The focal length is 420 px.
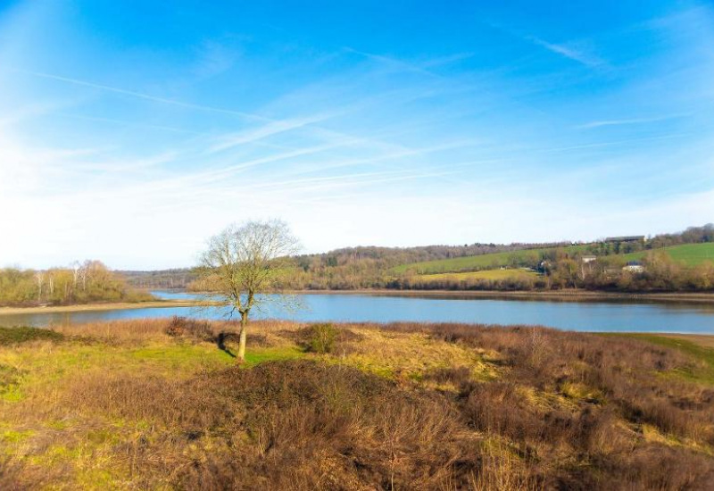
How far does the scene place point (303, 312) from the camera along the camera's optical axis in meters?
50.7

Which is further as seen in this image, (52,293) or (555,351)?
(52,293)

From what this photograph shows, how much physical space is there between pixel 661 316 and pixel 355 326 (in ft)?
126

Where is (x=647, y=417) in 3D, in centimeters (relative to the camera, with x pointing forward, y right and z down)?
(1100, 759, 449)

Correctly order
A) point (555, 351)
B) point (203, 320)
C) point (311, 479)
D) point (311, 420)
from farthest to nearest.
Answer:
point (203, 320) > point (555, 351) > point (311, 420) > point (311, 479)

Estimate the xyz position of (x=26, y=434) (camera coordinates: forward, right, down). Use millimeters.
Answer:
(7195, -5652, 3227)

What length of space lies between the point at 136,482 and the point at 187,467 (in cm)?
67

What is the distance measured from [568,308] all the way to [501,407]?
56139 millimetres

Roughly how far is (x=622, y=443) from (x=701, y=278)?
84.9m

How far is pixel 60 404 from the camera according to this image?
29.5ft

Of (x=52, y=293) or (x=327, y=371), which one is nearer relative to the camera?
(x=327, y=371)

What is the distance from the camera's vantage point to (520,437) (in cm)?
834

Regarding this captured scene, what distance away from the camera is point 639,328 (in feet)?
123

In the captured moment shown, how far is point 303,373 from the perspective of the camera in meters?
10.7

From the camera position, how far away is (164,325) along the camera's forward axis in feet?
78.2

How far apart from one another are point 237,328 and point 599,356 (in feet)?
60.2

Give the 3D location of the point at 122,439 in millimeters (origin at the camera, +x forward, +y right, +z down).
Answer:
(7234, -4026, 3336)

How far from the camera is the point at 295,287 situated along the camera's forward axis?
21.4m

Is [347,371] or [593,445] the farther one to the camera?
[347,371]

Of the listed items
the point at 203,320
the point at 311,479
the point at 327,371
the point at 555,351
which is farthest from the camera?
the point at 203,320

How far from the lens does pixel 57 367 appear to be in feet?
43.9

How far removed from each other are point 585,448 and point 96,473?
8285mm

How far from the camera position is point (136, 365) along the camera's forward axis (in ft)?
46.2
